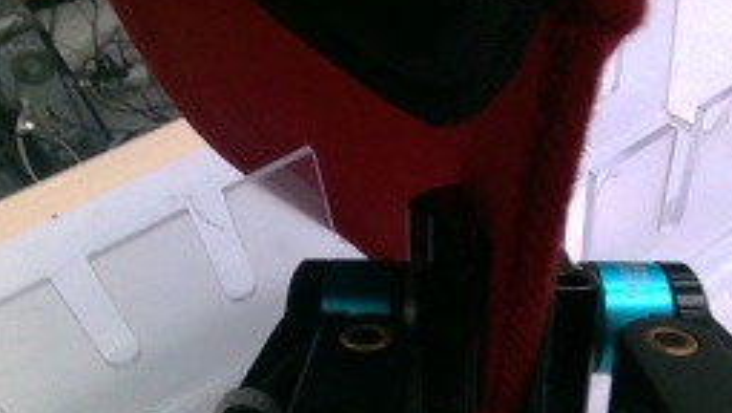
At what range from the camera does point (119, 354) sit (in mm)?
189

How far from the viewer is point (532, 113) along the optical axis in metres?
0.061

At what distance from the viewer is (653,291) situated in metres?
0.081

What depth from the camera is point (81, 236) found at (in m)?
0.294

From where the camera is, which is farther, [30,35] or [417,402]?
[30,35]

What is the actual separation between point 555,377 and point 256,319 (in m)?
0.140

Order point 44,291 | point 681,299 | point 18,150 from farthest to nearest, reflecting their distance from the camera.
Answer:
1. point 18,150
2. point 44,291
3. point 681,299

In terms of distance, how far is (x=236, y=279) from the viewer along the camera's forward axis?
194mm

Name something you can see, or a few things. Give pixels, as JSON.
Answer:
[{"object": "red fabric", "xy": [288, 84]}]

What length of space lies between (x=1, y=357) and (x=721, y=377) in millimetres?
172

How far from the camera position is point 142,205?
0.992ft

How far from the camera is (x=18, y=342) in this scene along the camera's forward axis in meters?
0.170

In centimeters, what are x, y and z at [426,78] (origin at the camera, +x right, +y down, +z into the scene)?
(0.7, -1.5, 7.1)

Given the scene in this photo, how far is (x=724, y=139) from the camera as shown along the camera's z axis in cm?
17.0

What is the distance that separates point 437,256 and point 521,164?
2.3 centimetres

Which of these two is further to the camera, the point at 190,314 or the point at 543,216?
the point at 190,314

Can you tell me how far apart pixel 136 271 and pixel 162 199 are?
0.435 ft

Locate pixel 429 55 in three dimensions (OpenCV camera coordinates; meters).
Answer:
(0.007, -0.017, 0.069)
